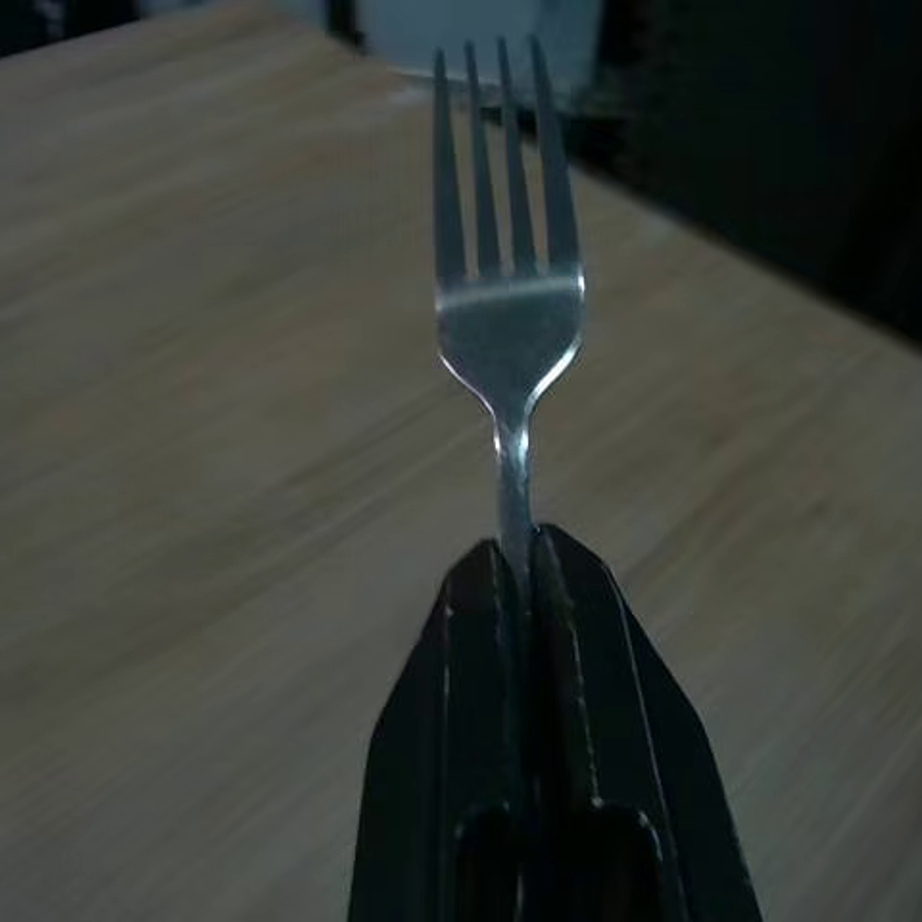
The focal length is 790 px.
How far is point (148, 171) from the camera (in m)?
0.429
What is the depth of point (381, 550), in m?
0.273
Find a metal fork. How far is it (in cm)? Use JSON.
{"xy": [509, 317], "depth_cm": 12.9}
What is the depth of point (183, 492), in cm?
28.8
